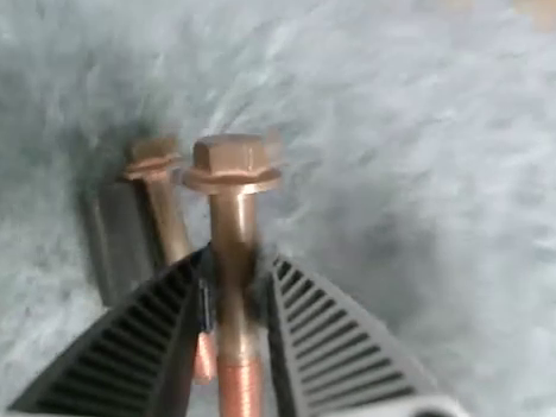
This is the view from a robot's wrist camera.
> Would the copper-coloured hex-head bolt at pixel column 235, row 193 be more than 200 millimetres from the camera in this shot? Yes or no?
no
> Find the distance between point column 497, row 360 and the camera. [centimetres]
19.5 centimetres
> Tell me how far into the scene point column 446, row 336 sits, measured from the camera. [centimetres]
18.9 centimetres
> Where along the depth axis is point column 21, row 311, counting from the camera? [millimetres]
150 millimetres
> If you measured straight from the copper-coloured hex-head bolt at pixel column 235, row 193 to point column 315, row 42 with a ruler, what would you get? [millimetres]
90 millimetres
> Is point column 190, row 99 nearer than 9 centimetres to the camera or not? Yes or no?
no
